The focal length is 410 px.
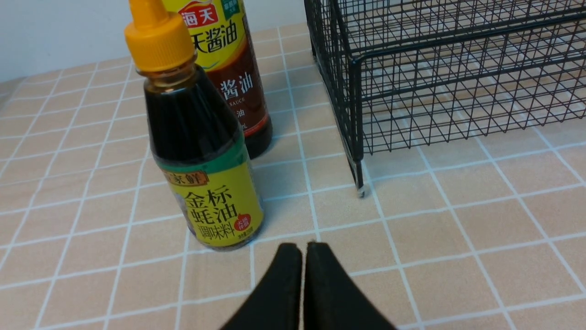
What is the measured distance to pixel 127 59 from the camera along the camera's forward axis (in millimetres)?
550

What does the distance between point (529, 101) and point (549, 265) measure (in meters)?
0.185

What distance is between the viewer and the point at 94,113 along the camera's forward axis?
459 mm

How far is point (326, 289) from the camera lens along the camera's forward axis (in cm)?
8.8

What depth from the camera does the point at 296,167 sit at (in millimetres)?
354

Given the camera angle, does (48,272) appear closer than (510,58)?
Yes

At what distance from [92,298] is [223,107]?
16.1 cm

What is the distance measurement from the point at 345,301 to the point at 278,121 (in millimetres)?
333

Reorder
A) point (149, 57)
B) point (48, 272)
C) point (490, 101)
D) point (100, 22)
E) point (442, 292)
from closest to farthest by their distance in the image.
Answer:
1. point (149, 57)
2. point (442, 292)
3. point (48, 272)
4. point (490, 101)
5. point (100, 22)

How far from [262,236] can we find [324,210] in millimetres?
52

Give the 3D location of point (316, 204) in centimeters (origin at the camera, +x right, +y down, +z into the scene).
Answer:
(1.7, 2.7, 32.0)

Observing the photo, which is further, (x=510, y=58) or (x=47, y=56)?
(x=47, y=56)

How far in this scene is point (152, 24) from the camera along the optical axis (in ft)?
0.665

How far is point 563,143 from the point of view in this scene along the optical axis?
337 mm

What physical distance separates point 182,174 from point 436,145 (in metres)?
0.218

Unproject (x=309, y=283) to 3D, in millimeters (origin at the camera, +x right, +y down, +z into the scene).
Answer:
(4, 27, 98)

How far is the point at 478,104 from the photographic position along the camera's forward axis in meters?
0.372

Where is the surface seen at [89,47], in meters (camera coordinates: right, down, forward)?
(-0.267, -0.159, 0.539)

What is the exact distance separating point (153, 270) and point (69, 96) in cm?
31.0

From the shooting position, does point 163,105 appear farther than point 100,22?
No

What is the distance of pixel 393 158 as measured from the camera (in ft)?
1.140

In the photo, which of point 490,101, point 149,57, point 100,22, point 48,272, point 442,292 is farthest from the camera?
point 100,22

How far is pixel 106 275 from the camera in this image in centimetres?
29.3
